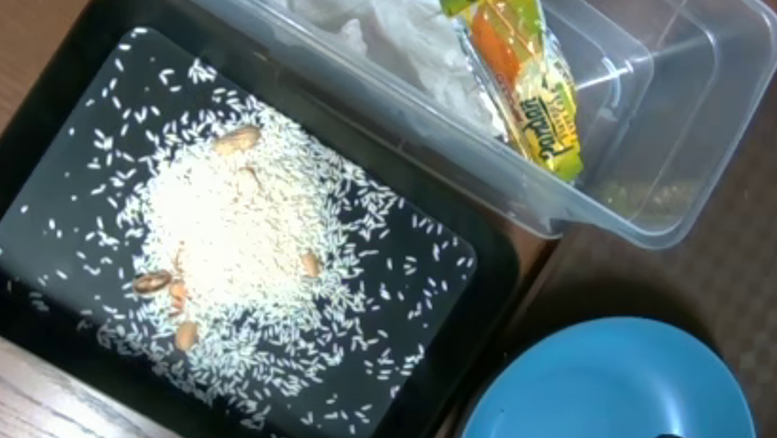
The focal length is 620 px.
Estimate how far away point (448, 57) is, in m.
0.334
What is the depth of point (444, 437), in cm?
38.8
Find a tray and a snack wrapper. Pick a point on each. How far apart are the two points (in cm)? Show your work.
Tray: pixel (10, 279), depth ≈ 33.8 cm
Snack wrapper: pixel (493, 8), depth ≈ 32.9 cm
Gap across the image ≈ 30.2 cm
Depth gap = 33.8 − 32.9 = 0.9 cm
Distance = √(gap across the image² + depth gap²) = √(30.2² + 0.9²) = 30.2 cm
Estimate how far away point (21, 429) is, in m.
0.348
